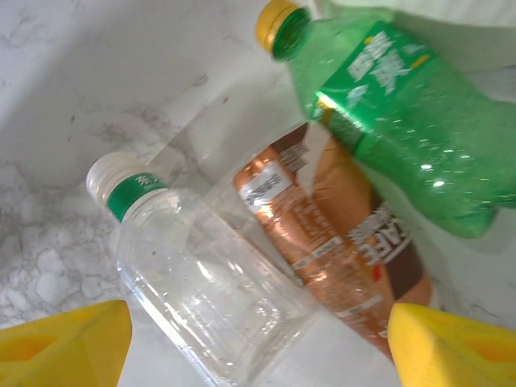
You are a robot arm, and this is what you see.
- Compared to the brown-orange bottle at (339,242), which way vertically is the green bottle at (395,121) in the image, down or up?
A. down B. up
- B
- In the photo, does the green bottle at (395,121) sit to the right or to the left of the fingertips?
A. right B. left
- A
- The brown-orange bottle at (339,242) to the left of the fingertips?
A. No B. Yes
- A
